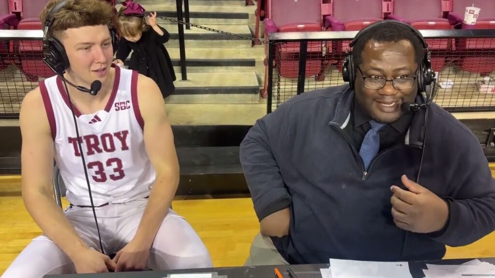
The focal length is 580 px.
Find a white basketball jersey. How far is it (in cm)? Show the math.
Pixel: (100, 144)
Edges: (56, 76), (121, 202)
Size in pixels = sqrt((121 - 56)^2 + (202 - 76)^2) = 142 px
Real size: about 40.9 cm
Distance from the camera = focal length * real size / size in pixels = 580 * 40.9 / 142 = 167.1 cm
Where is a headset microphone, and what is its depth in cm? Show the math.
Pixel: (90, 90)
Edges: (58, 76), (99, 90)
Size in pixels = sqrt((99 - 58)^2 + (90 - 76)^2) = 43 px
Real size: about 11.5 cm
Distance from the camera = focal length * real size / size in pixels = 580 * 11.5 / 43 = 155.1 cm
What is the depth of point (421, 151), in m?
1.427
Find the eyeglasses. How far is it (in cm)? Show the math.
Pixel: (383, 81)
Edges: (363, 81), (414, 83)
Size in pixels = sqrt((414 - 363)^2 + (83 - 81)^2) = 51 px
Real size: about 12.1 cm
Distance from the camera = focal length * real size / size in pixels = 580 * 12.1 / 51 = 137.6 cm
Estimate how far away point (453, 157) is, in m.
1.416
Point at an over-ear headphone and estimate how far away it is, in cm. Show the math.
Pixel: (422, 67)
Edges: (348, 51), (434, 72)
Size in pixels = sqrt((434 - 348)^2 + (72 - 51)^2) = 89 px
Real size: about 21.1 cm
Distance from the camera = focal length * real size / size in pixels = 580 * 21.1 / 89 = 137.5 cm
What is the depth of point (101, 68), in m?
1.577
